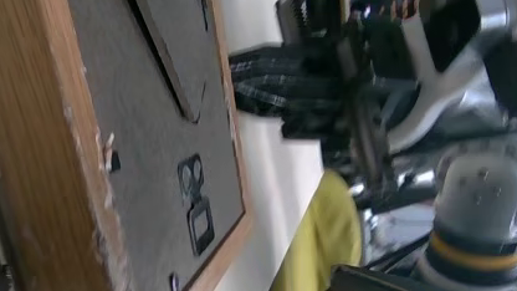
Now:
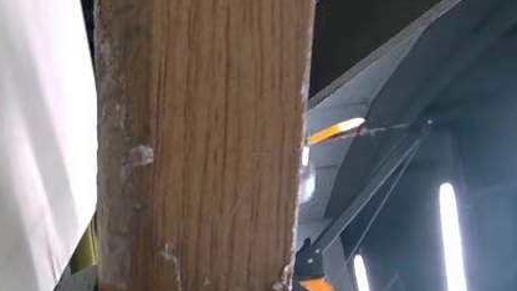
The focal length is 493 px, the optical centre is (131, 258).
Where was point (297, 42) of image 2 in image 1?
moved
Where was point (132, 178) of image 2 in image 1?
moved
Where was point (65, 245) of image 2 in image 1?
[284, 232]
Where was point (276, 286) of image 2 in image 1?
moved
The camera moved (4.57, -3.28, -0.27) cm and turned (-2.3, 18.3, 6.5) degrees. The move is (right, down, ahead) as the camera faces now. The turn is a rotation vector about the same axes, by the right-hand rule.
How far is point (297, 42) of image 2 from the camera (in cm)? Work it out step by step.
Same point in image 1: it moved, so can't triangulate
Depth ≈ 6.2 cm
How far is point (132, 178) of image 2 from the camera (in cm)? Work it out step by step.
Same point in image 1: it moved, so can't triangulate
Depth ≈ 6.5 cm
